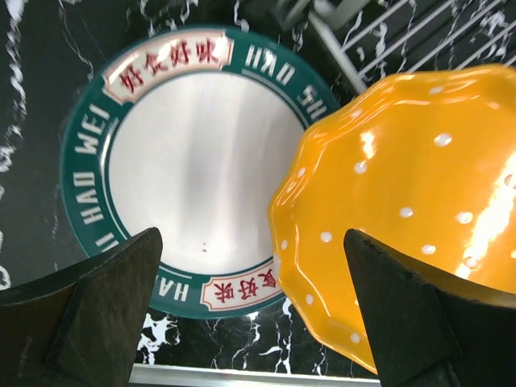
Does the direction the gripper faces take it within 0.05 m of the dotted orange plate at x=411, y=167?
no
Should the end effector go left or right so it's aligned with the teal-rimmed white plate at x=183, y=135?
Left, as far as I can tell.
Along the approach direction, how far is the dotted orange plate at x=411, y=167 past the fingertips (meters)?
0.052 m.
